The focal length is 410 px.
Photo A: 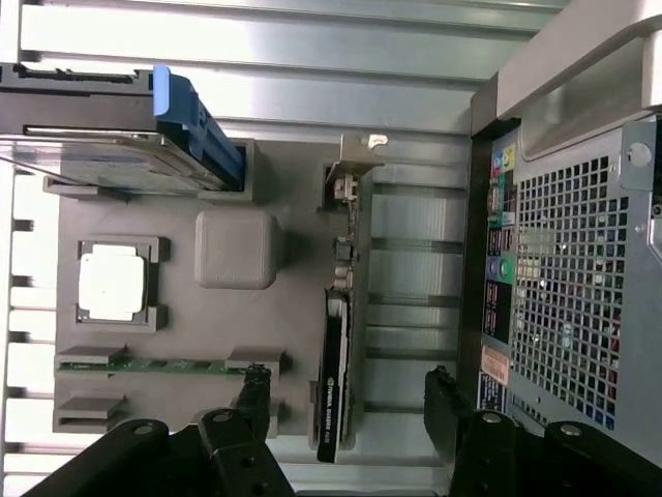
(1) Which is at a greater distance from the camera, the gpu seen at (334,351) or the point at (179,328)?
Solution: point at (179,328)
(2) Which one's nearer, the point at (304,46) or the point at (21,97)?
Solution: point at (21,97)
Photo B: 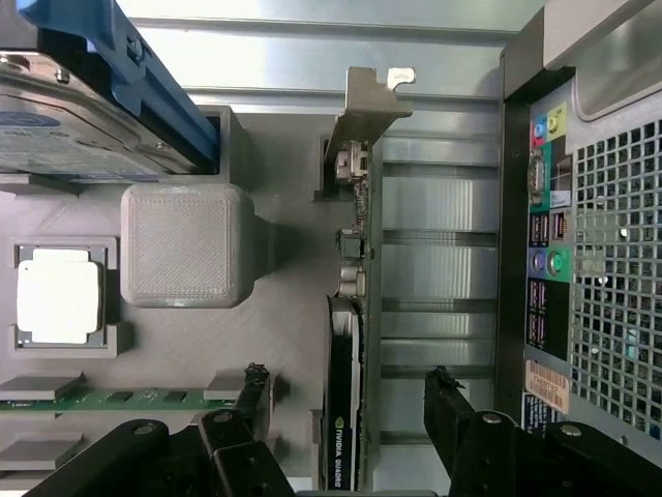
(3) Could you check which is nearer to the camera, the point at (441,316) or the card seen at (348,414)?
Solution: card seen at (348,414)
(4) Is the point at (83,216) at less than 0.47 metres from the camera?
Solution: yes
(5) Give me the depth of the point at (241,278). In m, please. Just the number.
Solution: 0.094
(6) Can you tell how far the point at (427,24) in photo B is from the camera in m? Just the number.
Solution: 0.239
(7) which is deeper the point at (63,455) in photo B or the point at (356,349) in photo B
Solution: point at (63,455) in photo B
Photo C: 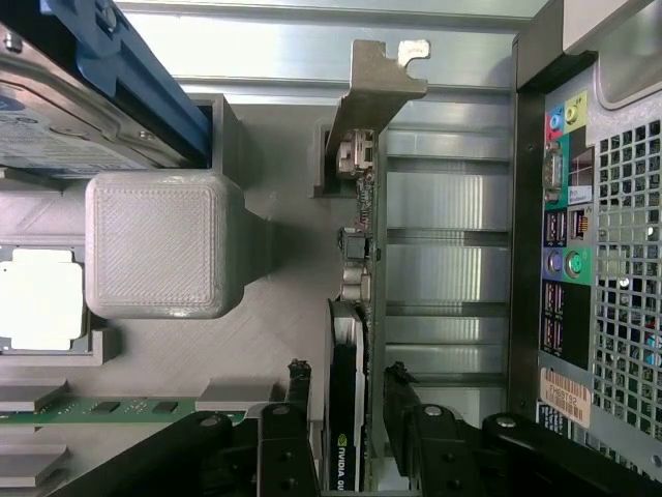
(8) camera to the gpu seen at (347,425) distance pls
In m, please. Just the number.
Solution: 0.144
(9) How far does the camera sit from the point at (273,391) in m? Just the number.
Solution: 0.211
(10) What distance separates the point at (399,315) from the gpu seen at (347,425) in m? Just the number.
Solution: 0.093
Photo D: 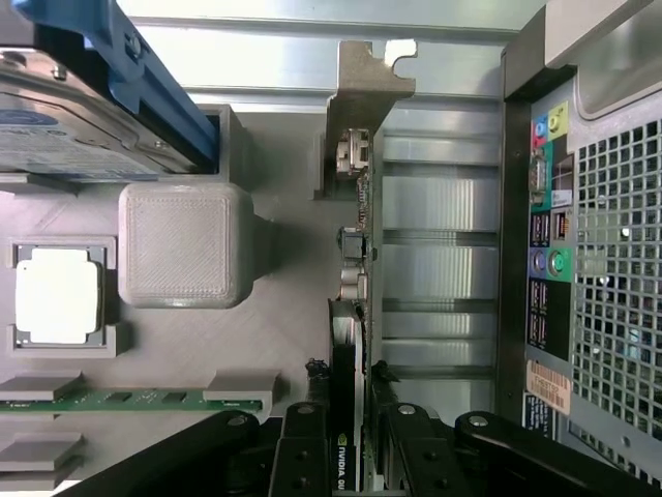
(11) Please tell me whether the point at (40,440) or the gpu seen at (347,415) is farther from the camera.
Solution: point at (40,440)
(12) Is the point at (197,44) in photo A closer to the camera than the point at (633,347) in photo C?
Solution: no
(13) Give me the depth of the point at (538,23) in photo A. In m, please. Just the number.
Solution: 0.297
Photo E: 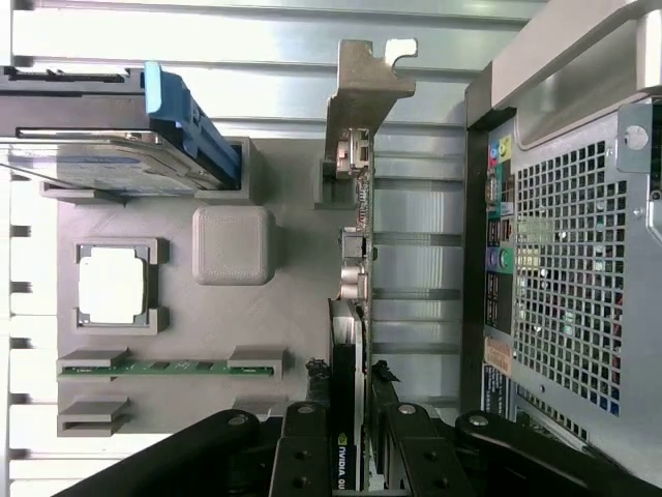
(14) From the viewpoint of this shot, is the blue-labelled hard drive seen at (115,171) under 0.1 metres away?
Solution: no
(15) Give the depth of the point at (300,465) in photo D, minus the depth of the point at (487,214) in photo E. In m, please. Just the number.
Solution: -0.196
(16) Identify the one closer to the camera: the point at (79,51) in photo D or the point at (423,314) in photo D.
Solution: point at (79,51) in photo D
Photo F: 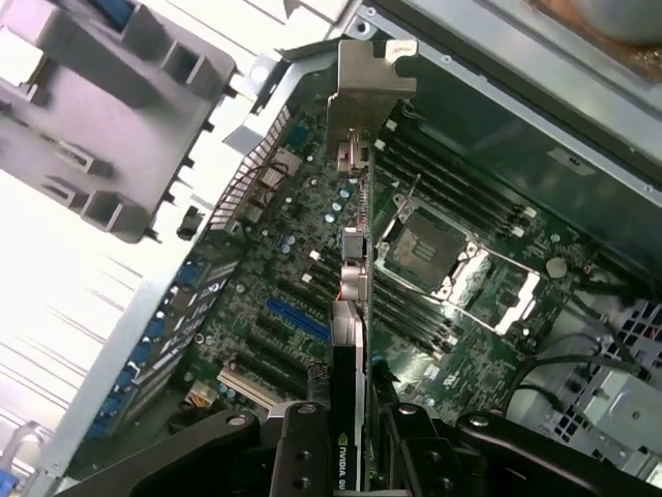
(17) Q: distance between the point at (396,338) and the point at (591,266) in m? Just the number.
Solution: 0.196
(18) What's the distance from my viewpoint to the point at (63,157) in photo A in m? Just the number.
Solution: 0.170
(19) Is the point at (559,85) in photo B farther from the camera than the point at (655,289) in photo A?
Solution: yes
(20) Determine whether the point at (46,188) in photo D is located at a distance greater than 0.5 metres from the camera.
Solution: no
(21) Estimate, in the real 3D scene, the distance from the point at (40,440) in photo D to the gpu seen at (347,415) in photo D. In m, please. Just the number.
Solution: 0.192
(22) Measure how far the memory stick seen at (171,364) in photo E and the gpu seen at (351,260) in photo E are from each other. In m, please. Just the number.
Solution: 0.182
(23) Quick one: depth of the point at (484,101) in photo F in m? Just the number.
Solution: 0.238
